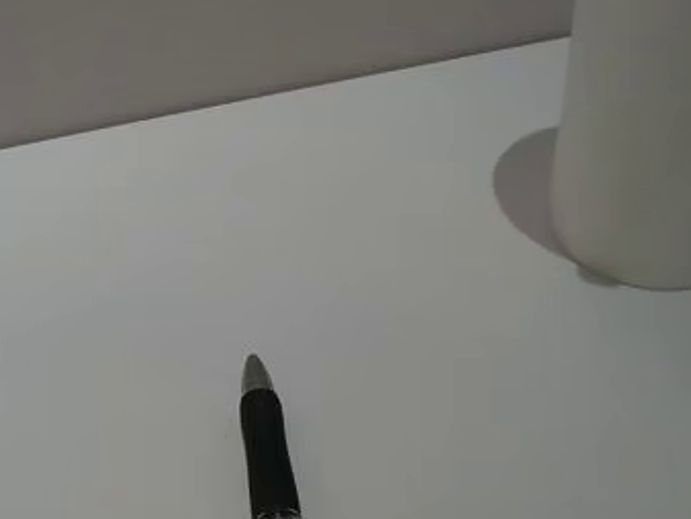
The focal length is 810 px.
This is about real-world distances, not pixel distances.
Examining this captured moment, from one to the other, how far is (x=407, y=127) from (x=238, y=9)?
0.252ft

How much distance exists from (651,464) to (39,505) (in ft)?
0.503

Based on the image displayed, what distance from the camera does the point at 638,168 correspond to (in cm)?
22.5

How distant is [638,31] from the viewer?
7.92 inches

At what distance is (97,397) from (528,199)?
159 millimetres

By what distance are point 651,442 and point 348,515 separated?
0.267 ft

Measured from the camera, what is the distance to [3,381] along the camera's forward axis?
214 millimetres

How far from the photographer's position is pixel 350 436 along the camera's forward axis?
0.210 meters

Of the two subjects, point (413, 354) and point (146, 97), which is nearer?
point (413, 354)

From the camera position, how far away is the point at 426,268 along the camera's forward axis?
0.258m

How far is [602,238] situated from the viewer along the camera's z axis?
0.815ft

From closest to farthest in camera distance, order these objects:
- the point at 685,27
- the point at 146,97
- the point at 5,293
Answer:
the point at 685,27
the point at 5,293
the point at 146,97

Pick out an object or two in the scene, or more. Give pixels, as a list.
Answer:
- pen (272, 475)

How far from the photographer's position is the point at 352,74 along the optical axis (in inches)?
13.30

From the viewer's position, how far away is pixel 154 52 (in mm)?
297

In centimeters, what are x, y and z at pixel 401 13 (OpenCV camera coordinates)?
(2.1, -9.7, 32.8)

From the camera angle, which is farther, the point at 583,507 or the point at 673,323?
the point at 673,323

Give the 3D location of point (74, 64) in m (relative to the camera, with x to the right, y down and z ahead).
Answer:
(-0.098, -0.071, 0.288)
